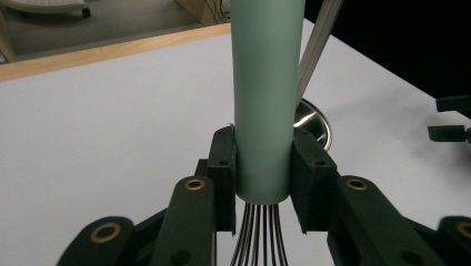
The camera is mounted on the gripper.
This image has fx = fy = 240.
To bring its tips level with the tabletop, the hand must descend 7 inches.
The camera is 10 inches above the tabletop.
